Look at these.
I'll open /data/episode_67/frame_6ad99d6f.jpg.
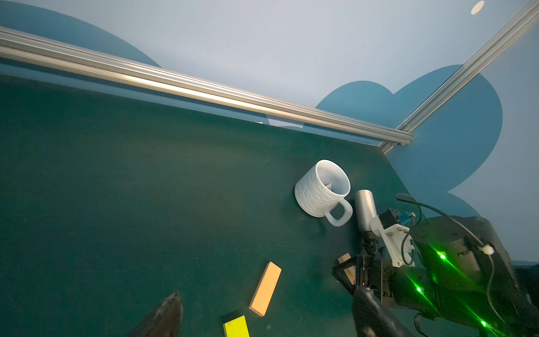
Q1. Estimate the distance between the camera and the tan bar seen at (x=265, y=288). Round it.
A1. 0.30 m

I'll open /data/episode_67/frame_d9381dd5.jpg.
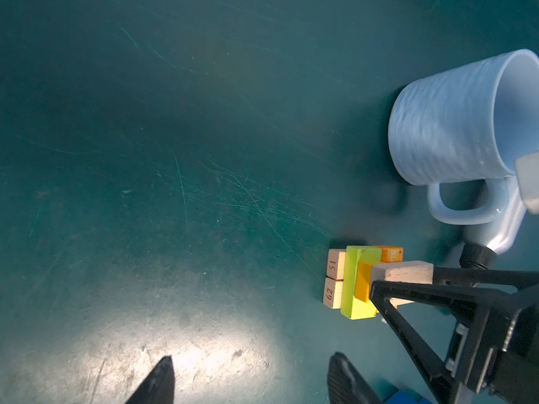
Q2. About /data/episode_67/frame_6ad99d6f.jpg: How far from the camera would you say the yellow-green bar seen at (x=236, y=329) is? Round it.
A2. 0.25 m

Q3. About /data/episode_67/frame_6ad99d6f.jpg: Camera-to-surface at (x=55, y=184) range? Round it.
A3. 0.28 m

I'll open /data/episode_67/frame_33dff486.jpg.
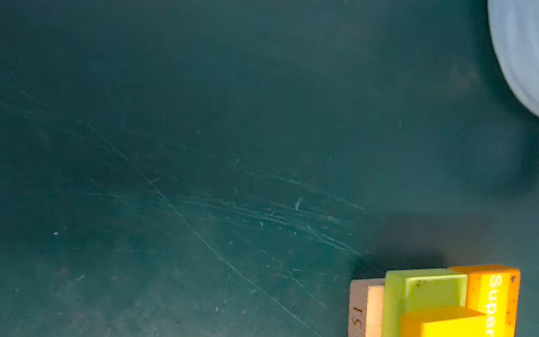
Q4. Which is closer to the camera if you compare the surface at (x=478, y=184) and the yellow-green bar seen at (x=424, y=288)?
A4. the yellow-green bar seen at (x=424, y=288)

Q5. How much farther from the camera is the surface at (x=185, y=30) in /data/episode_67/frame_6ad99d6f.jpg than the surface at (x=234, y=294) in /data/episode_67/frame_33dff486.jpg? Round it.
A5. 0.22 m

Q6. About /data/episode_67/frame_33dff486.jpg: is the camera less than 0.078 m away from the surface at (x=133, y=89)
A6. nope

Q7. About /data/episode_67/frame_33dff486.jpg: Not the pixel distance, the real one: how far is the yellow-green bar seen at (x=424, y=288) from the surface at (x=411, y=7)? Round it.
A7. 0.11 m

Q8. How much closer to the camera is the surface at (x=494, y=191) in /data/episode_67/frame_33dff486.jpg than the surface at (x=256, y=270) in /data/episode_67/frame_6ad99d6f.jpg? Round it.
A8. 0.11 m

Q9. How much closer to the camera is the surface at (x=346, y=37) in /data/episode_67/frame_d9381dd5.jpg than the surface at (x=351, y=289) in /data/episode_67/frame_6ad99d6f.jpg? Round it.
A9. 0.07 m

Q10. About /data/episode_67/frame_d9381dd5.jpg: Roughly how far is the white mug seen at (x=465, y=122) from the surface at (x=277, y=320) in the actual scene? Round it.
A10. 0.21 m

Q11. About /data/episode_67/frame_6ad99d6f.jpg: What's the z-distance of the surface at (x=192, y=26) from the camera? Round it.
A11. 0.39 m

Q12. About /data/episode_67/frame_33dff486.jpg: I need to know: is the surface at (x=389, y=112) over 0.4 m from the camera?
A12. nope

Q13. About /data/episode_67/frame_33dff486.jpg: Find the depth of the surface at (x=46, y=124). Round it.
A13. 0.15 m

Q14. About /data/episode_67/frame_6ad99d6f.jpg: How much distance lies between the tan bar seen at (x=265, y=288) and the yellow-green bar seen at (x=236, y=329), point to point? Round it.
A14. 0.07 m

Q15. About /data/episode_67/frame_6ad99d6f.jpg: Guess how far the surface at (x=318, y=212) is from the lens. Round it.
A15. 0.43 m

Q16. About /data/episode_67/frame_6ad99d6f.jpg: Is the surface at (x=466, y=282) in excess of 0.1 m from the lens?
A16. yep

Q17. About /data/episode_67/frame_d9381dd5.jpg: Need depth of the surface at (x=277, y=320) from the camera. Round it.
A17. 0.23 m

